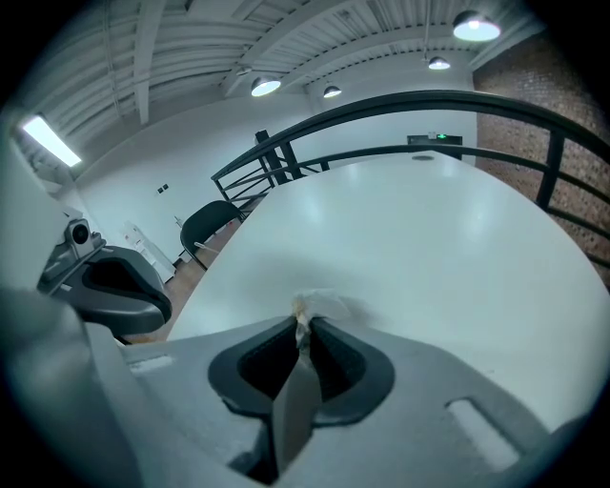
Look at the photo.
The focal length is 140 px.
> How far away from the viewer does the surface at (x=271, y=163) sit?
~89.0 in
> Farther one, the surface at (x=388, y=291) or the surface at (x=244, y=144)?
The surface at (x=244, y=144)
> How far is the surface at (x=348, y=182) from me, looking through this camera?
~12.4 in
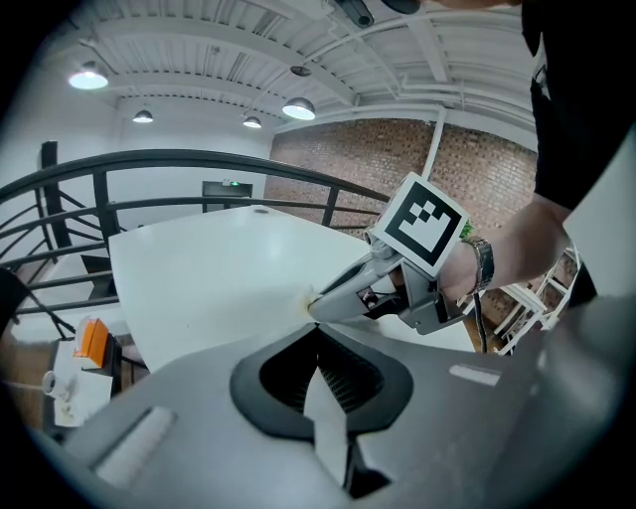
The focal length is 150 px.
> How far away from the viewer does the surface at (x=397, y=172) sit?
~82.5 in
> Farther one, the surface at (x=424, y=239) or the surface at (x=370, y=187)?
The surface at (x=370, y=187)
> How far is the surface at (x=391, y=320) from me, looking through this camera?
~8.8 in
